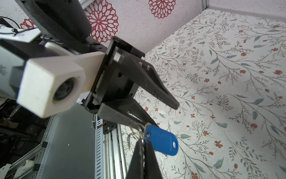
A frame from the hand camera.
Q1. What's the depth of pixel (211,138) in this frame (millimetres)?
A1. ~303 millimeters.

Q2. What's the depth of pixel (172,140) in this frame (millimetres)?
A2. ~125 millimeters.

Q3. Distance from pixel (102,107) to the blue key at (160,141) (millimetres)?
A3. ~77 millimeters.

